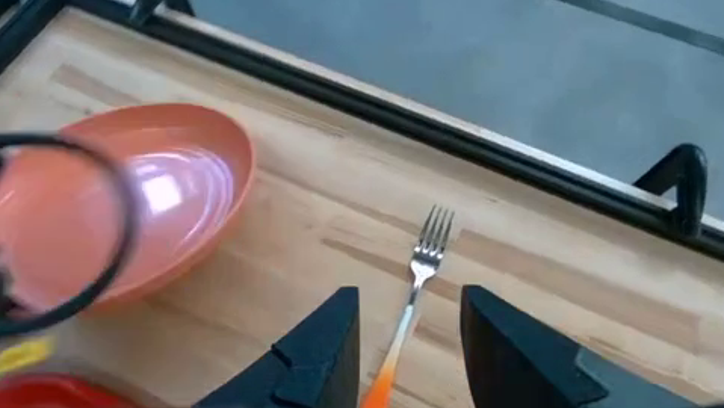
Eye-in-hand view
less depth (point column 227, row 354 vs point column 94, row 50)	point column 227, row 354
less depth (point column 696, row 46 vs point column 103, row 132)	point column 103, row 132
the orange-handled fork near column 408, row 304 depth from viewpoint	43.6 cm
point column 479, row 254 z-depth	45.8 cm
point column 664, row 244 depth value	46.3 cm
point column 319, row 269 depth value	45.1 cm
